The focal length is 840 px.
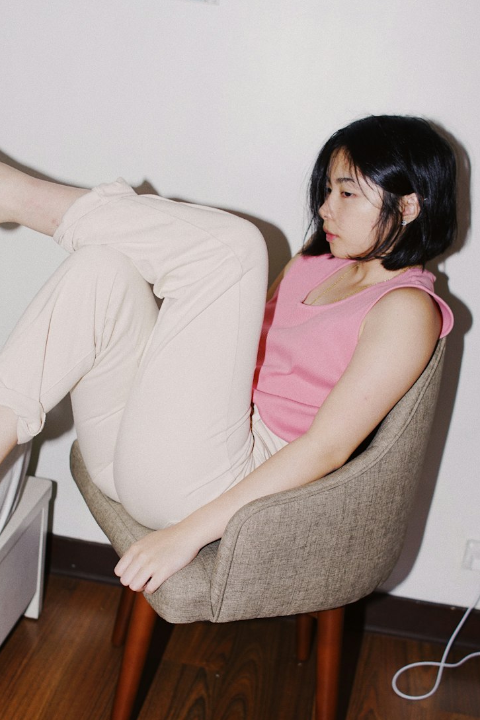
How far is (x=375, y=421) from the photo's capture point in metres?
1.33

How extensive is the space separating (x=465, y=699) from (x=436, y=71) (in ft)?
4.24

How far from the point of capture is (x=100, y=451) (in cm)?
143

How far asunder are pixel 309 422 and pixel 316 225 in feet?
1.41

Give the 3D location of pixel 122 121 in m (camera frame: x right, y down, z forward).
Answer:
(-0.24, -0.49, 1.73)

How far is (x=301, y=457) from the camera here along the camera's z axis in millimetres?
1306

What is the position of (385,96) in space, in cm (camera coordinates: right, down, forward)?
(28, -51, 166)

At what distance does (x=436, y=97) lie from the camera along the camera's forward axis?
1.65m

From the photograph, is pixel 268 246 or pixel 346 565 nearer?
pixel 346 565

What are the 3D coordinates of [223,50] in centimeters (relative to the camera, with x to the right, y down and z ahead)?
(-3, -61, 167)

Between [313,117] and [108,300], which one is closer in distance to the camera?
[108,300]

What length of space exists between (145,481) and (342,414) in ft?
1.08

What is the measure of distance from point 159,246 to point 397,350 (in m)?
0.41

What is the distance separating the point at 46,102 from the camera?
5.70 feet

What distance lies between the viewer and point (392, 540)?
4.64ft

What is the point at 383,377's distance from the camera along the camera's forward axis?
4.29 feet

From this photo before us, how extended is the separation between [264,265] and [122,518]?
49 centimetres

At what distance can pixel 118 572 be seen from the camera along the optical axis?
128 cm

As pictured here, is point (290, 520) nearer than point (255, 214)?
Yes

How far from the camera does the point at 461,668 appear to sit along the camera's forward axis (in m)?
1.89

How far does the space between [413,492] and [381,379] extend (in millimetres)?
243
